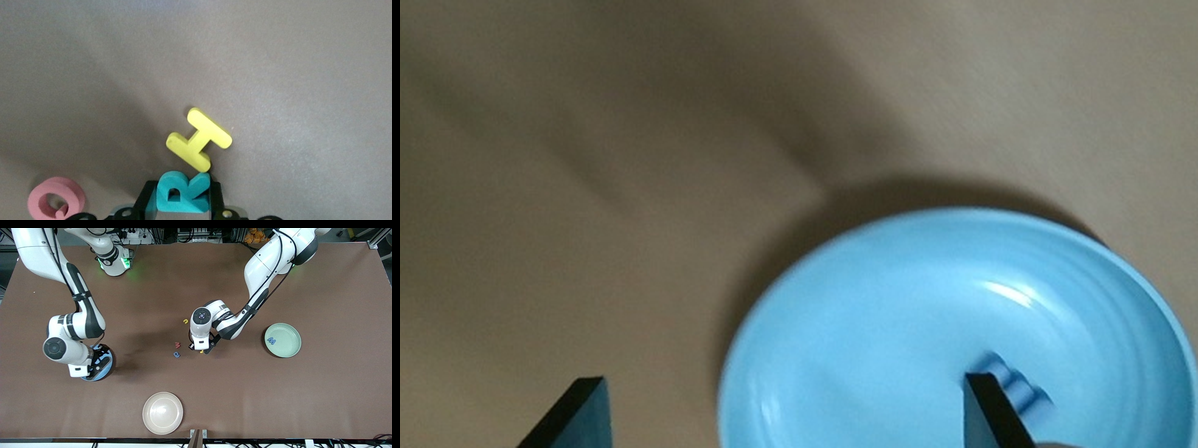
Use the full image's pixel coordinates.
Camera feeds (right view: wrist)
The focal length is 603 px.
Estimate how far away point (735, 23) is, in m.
0.23
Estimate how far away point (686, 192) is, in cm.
25.2
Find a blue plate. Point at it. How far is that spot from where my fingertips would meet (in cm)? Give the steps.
Where the fingertips would meet: pixel (787, 381), depth ≈ 16.4 cm
Blue plate: pixel (869, 377), depth ≈ 26.2 cm
Forward = object depth − fingertip depth = 26.2 − 16.4 = 9.8 cm
Right of the fingertips ≈ 2.9 cm
Down from the fingertips ≈ 3.4 cm
Distance = √(forward² + right² + down²) = √(9.8² + 2.9² + 3.4²) = 10.8 cm
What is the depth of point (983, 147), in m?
0.24
